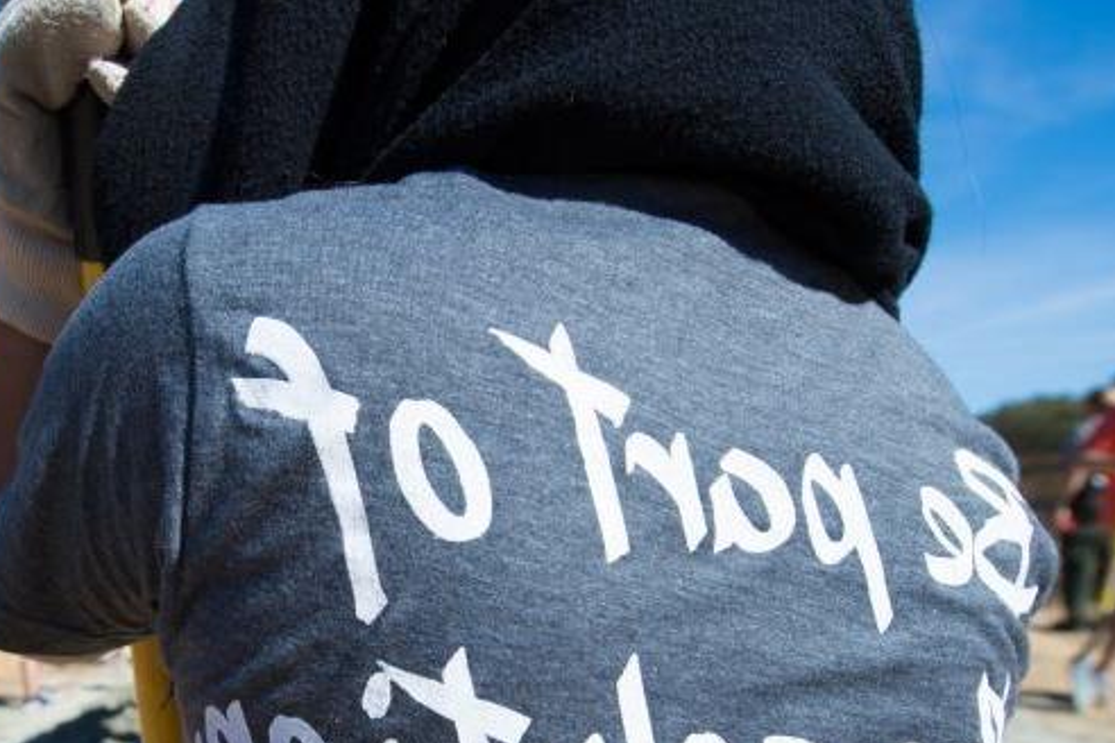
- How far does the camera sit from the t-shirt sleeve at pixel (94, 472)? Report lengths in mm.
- Approx. 511 millimeters.
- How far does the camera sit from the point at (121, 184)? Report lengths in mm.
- Approx. 582 millimeters.
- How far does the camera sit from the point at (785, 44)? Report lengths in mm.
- Approx. 525 millimeters.
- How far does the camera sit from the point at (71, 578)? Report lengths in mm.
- Approx. 551 millimeters.
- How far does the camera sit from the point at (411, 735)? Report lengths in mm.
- Approx. 488 millimeters.
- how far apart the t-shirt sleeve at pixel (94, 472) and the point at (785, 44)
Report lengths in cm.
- Approx. 33.7 centimeters.
